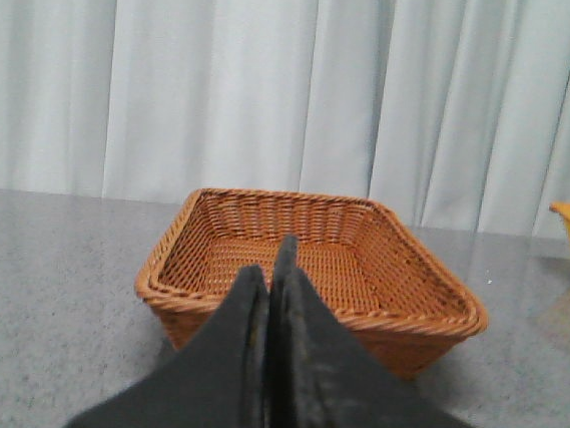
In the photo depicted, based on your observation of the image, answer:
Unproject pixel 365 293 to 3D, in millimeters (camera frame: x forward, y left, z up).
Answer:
(488, -79, -77)

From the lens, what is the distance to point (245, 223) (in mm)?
627

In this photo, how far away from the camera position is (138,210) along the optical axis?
2.452ft

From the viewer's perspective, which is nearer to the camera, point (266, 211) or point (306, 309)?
point (306, 309)

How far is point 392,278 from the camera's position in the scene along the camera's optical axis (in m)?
0.478

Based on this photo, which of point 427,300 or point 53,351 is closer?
point 53,351

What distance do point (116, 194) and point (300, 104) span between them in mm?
332

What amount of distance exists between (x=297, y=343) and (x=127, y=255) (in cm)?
51.3

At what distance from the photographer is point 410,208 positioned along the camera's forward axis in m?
0.823

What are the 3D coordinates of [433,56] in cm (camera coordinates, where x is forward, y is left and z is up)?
(75.5, -22.9, 24.3)

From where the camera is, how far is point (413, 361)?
1.145 feet

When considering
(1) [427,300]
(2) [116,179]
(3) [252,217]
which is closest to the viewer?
(1) [427,300]

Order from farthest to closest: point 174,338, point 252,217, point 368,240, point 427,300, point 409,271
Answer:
point 252,217 > point 368,240 > point 409,271 > point 427,300 > point 174,338

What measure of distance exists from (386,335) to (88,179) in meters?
0.621

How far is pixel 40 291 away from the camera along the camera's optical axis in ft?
1.487

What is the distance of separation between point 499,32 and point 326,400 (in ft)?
2.709

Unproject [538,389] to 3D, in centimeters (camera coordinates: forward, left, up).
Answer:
(38.1, -18.9, -13.1)

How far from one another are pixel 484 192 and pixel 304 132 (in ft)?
1.053

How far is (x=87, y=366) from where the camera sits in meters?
0.347

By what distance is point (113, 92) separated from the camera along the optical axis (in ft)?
2.459

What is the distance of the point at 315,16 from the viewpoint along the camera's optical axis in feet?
2.384

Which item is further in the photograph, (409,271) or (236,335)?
(409,271)

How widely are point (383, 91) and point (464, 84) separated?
12.6cm
